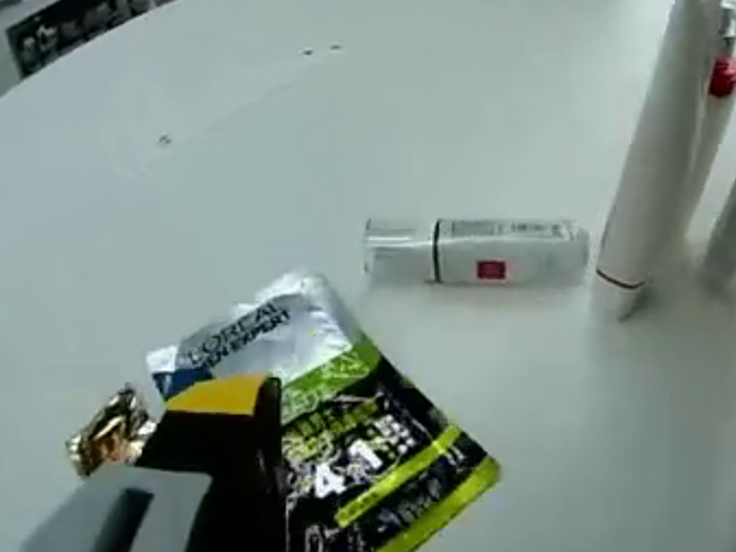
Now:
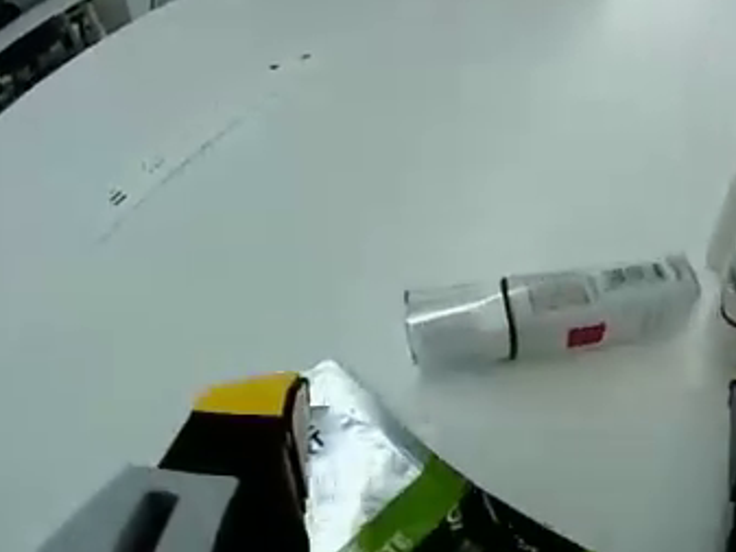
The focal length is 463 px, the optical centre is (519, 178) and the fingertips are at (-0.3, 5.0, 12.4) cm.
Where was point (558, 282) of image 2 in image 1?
[476, 226]
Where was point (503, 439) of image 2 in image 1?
[417, 335]
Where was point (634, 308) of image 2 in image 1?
[529, 254]
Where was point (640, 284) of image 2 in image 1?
[534, 236]
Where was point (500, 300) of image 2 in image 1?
[432, 235]
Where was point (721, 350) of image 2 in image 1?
[601, 299]
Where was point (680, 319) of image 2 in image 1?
[573, 272]
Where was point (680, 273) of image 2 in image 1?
[573, 236]
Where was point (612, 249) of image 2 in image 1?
[532, 212]
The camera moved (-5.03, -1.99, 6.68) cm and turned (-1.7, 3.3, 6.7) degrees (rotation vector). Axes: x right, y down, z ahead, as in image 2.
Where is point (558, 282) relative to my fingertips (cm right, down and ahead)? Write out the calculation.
Same point in image 1: (476, 226)
Lens distortion: small
With the camera's turn undone = (476, 226) rotated by (1.7, -3.3, -6.7) degrees = (454, 219)
Shift in x = 454 − 558 = -104 px
Pixels from centre = 454 − 519 = -65 px
Depth = (focal length × move right − pixels from centre × move ahead) ÷ shift = (463 × (-5.03) − (-65) × 6.68) ÷ (-104) = (-2328.89 − (-434.2)) ÷ (-104) = -1894.69 ÷ (-104) = 18.2 cm
Right of the camera = (x − centre x) × depth ÷ focal length = (558 − 519) × 18.2 ÷ 463 = 1.5 cm
Down from the camera = (y − centre y) × depth ÷ focal length = (282 − 178) × 18.2 ÷ 463 = 4.1 cm
Offset = (right, down, depth) − fingertips = (1.5, 4.1, 18.2) − (-0.3, 5.0, 12.4) = (1.8, -0.9, 5.8) cm
If I closed now, would that point be between the fingertips? no
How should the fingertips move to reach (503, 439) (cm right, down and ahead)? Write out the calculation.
Same point in image 1: (417, 335)
Lens distortion: too large to triangulate
Estimated depth ≈ 15.8 cm
Right of the camera ≈ -0.6 cm
Down from the camera ≈ 10.1 cm
Offset = (right, down, depth) − fingertips = (-0.6, 10.1, 15.8) − (-0.3, 5.0, 12.4) = (-0.3, 5.1, 3.4) cm
If I closed now, would that point be between the fingertips? no
